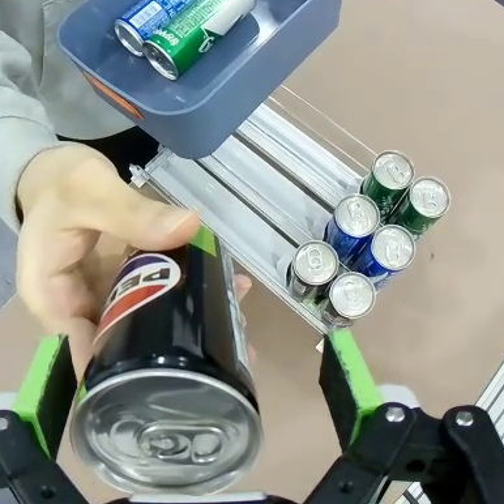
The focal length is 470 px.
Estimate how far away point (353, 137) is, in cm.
69.9
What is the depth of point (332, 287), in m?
0.496
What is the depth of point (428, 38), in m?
0.760
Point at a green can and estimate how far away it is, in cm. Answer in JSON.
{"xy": [175, 47], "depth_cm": 44.8}
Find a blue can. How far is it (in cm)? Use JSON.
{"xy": [166, 1], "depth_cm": 47.0}
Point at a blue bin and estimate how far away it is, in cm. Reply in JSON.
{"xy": [192, 112], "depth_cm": 37.9}
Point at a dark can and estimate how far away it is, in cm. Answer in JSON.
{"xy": [166, 419], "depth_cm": 11.9}
